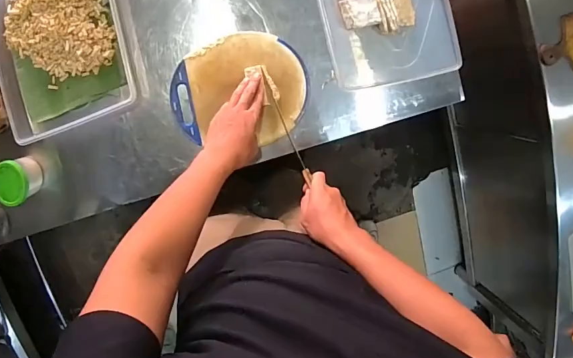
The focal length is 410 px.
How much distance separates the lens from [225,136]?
65.3 cm

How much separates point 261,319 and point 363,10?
589 millimetres

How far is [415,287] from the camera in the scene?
516 mm

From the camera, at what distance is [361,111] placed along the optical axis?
0.82 m

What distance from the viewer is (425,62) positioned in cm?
79.8

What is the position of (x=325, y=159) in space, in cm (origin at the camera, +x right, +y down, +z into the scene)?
(15.2, -7.6, 157.9)

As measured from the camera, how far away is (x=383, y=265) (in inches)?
21.54

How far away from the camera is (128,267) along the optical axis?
0.40 m

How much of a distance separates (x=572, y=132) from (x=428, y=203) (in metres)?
0.86

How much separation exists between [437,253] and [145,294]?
1.57 m

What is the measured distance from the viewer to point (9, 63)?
0.69 meters

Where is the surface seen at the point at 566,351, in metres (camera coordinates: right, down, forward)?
(0.866, 0.564, 0.989)

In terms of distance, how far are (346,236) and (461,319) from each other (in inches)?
8.31

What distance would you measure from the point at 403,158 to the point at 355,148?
0.21 metres

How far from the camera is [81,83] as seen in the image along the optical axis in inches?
28.90

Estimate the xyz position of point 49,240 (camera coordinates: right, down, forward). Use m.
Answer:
(-0.916, 0.246, 1.381)

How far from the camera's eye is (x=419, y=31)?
2.564 feet
